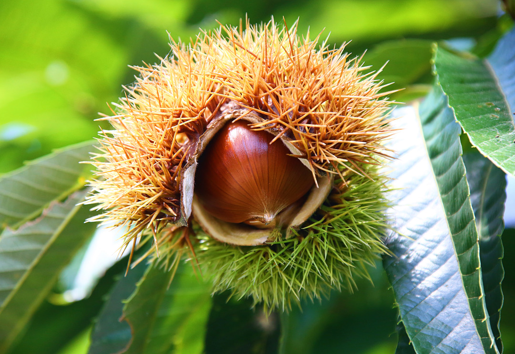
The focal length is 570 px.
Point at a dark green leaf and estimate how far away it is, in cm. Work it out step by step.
Pixel: (489, 229)
Edges: (480, 153), (500, 351)
Size in pixels = sqrt((500 - 480)^2 + (351 - 153)^2) = 199 px
Real size: about 5.4 cm
Depth = focal length * real size / size in pixels = 570 * 5.4 / 199 = 15.5 cm
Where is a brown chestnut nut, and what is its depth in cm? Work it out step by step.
Pixel: (249, 177)
Edges: (199, 164), (308, 190)
Size in pixels = sqrt((308 - 199)^2 + (190 - 164)^2) = 112 px
Real size: about 2.8 cm
Depth = focal length * real size / size in pixels = 570 * 2.8 / 112 = 14.2 cm
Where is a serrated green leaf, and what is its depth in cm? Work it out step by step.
Pixel: (435, 239)
Edges: (423, 103), (448, 352)
Size in pixels = sqrt((448 - 423)^2 + (352 - 103)^2) = 250 px
Real size: about 6.2 cm
Depth = focal length * real size / size in pixels = 570 * 6.2 / 250 = 14.1 cm
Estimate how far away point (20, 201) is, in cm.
18.7
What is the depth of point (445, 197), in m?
0.14
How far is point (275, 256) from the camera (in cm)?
14.2
